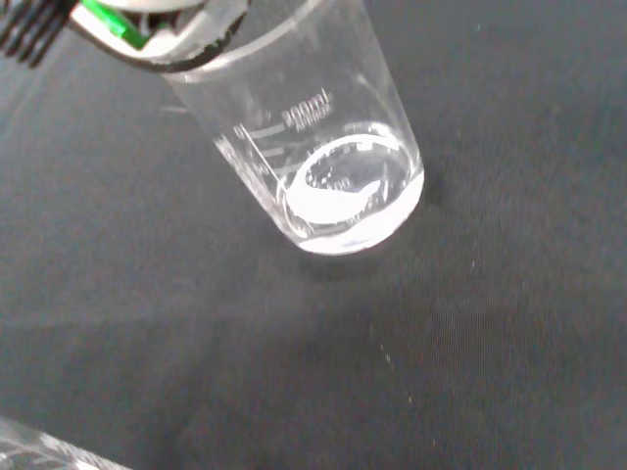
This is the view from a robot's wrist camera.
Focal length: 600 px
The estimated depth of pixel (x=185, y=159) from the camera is 31.6 cm.
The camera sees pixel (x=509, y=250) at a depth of 20.7 cm.
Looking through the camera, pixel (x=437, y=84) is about 27.1 cm away.
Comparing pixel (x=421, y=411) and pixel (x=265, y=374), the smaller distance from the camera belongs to pixel (x=421, y=411).
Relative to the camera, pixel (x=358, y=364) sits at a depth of 20.4 cm.
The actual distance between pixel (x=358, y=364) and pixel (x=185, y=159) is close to 16.3 cm.
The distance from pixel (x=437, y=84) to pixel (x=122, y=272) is 16.9 cm.
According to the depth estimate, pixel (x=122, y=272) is 28.3 cm from the camera.
